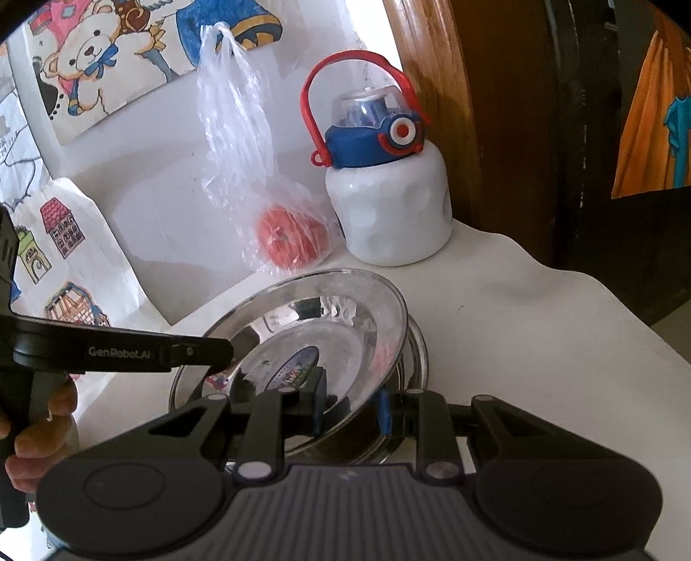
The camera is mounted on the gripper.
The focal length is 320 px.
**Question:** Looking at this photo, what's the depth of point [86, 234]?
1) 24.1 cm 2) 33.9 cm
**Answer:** 1)

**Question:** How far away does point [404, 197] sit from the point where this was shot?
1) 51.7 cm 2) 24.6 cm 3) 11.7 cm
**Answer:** 2)

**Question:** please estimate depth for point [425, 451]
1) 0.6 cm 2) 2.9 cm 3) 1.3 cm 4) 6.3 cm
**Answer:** 4)

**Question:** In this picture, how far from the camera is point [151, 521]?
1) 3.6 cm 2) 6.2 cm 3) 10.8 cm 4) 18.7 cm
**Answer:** 1)

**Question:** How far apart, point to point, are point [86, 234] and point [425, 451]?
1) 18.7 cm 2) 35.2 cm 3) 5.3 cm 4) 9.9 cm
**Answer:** 2)

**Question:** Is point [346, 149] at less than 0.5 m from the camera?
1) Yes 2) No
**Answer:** 1)

